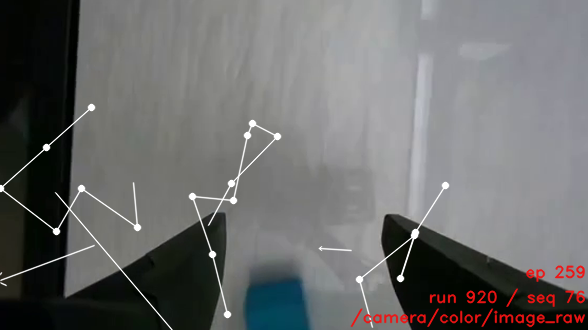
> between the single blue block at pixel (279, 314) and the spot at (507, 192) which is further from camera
spot at (507, 192)
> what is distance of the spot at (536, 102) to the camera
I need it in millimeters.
196
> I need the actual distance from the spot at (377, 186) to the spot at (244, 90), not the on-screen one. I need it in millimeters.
92
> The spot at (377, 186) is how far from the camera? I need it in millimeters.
195
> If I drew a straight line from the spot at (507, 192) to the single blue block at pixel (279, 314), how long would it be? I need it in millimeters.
143
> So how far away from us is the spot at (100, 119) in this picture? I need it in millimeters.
190
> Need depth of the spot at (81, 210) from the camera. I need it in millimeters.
193
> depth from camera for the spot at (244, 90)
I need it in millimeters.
191
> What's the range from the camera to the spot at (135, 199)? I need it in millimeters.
193
